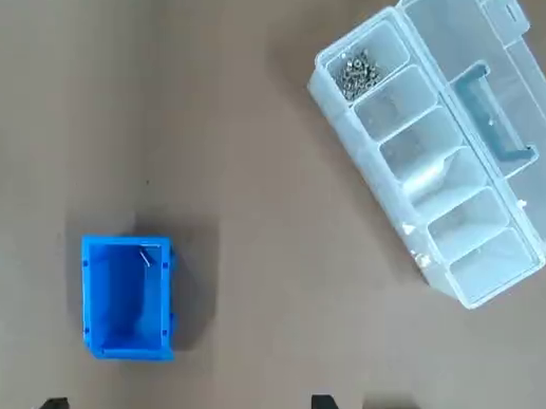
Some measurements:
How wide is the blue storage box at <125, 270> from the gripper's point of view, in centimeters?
Best guess: 11.4 centimeters.

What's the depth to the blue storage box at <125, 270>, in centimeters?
The depth is 59.8 centimeters.

